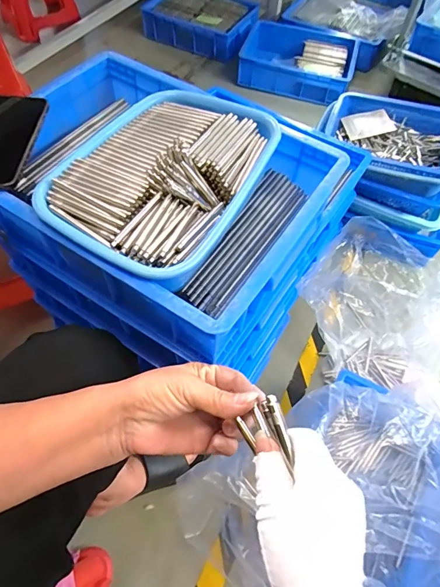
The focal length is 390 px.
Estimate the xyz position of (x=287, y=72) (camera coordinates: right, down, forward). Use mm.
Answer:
(243, -799, 1392)

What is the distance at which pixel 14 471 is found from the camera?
0.293m

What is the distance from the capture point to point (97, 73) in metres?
0.577

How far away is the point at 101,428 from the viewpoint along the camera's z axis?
1.000 ft

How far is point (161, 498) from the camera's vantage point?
71.9 cm

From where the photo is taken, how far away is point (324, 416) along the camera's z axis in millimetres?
659

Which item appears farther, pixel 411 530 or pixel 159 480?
pixel 159 480

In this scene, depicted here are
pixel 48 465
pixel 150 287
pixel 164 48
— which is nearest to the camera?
pixel 48 465

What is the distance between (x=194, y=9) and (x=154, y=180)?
5.252ft

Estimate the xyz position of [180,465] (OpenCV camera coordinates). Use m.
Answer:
(-0.070, 0.305, 0.685)

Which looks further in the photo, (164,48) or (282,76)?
(164,48)

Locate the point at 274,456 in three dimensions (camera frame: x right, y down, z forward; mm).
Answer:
(39, 117, 279)

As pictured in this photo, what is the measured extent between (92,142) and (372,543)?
674 mm

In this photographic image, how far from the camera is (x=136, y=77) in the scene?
58.1cm

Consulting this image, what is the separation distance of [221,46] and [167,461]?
1513mm

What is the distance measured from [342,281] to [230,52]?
113.2cm

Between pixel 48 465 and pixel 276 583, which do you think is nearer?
pixel 276 583

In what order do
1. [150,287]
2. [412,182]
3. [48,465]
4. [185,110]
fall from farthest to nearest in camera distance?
1. [412,182]
2. [185,110]
3. [150,287]
4. [48,465]

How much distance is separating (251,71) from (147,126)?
1.103 m

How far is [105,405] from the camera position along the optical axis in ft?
1.012

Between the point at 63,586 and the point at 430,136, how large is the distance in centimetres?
113.3

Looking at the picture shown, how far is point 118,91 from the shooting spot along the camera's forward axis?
2.029 feet

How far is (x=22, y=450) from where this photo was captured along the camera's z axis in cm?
29.3
